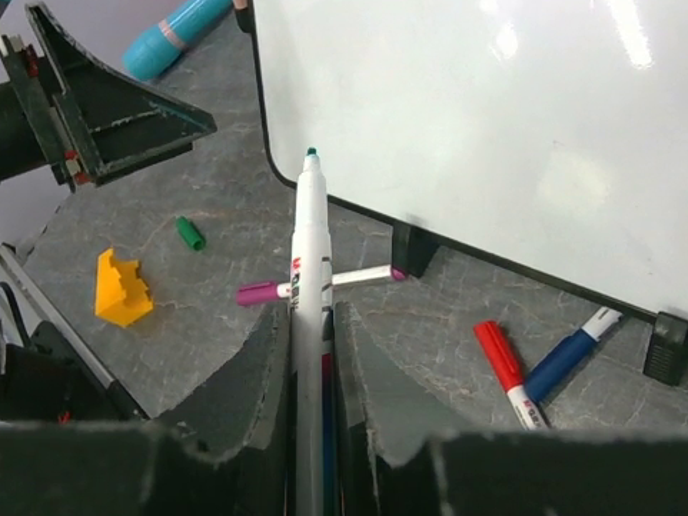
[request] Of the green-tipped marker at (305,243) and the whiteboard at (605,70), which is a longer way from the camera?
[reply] whiteboard
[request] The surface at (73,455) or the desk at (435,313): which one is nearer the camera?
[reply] surface at (73,455)
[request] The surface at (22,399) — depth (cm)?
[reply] 48.4
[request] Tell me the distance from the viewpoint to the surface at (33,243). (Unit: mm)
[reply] 770
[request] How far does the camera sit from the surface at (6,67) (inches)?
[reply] 13.7
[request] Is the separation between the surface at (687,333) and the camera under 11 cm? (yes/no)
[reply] No
